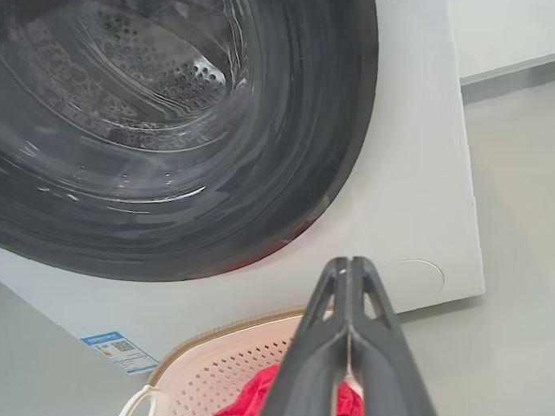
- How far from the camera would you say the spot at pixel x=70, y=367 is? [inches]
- 34.3 inches
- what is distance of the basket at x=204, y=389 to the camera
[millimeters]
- 530 millimeters
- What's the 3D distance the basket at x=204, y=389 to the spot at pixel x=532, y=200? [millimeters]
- 652 millimeters
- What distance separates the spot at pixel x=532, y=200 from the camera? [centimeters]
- 68.6 centimeters
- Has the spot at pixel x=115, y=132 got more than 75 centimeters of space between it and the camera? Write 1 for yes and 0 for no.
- 0
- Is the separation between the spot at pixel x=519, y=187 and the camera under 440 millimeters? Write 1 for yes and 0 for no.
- 0
